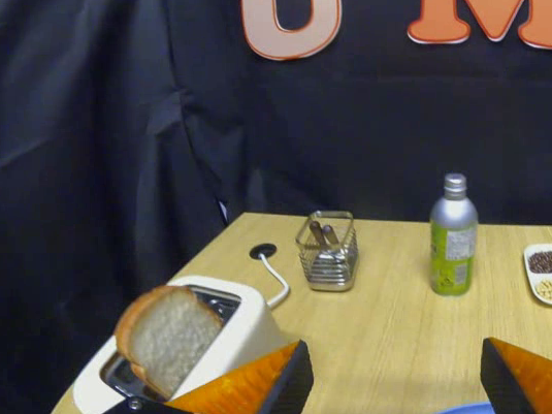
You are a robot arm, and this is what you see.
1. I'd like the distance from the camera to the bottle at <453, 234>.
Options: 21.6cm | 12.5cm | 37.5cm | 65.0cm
37.5cm
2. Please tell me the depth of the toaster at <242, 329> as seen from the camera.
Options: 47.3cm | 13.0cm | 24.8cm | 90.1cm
24.8cm
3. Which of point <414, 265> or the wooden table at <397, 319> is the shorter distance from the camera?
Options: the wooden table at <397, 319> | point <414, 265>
the wooden table at <397, 319>
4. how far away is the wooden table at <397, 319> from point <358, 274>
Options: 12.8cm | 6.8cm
12.8cm
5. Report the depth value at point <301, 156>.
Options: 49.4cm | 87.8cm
87.8cm
